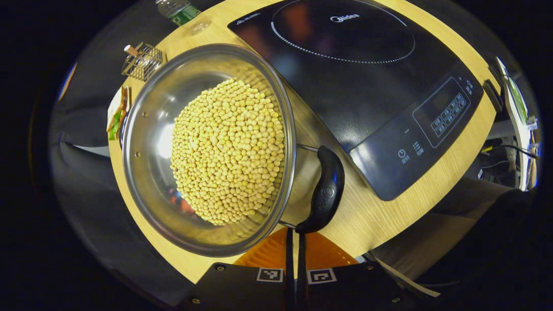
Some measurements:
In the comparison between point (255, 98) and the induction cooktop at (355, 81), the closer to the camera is the induction cooktop at (355, 81).
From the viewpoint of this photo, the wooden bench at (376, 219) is 15.0 cm away.
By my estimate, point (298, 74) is 13.2 cm from the camera.
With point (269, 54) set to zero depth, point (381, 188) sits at -2.7 cm.
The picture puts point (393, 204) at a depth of 14.3 cm.
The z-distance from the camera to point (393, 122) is 10.9 cm.
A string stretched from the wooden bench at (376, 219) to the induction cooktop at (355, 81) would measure 16.9 cm.
